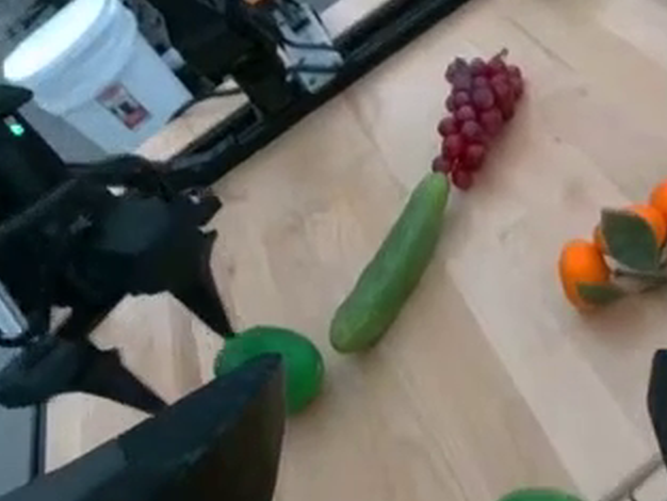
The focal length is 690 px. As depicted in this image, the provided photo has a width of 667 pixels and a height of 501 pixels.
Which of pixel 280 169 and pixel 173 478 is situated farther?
pixel 280 169

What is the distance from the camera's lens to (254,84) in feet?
2.453

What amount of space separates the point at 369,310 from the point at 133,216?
0.189 meters

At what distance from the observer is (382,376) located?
0.509 m

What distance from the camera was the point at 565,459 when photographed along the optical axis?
0.397m

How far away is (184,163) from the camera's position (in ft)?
2.571

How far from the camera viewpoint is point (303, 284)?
618 mm

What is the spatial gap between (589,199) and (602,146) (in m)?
0.053

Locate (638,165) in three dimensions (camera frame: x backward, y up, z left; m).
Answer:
(-0.490, 0.063, -0.226)

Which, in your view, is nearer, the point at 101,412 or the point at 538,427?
the point at 538,427

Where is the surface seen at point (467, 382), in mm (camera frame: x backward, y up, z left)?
(-466, -91, -93)

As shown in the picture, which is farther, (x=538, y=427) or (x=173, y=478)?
(x=538, y=427)

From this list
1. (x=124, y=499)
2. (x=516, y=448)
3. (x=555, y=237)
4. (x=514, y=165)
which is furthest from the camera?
(x=514, y=165)

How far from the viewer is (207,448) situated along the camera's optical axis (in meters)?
0.075

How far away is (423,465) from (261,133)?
450mm

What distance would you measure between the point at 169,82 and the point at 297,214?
77.48 inches

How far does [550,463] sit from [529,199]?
213 millimetres

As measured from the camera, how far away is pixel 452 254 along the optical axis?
541mm

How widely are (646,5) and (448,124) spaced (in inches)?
8.33

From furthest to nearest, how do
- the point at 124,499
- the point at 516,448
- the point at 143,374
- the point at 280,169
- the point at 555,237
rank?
the point at 280,169
the point at 143,374
the point at 555,237
the point at 516,448
the point at 124,499

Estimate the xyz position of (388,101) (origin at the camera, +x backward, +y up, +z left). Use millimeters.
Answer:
(-709, 154, -59)

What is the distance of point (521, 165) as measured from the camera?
55.6 cm

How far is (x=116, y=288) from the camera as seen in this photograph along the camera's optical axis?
41.8 centimetres
